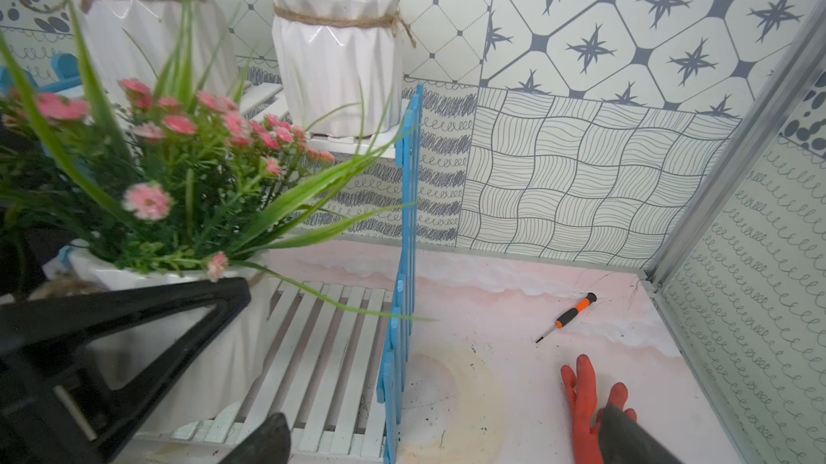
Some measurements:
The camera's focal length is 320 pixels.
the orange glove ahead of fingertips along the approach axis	20.1 cm.
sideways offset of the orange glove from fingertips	16.2 cm right.
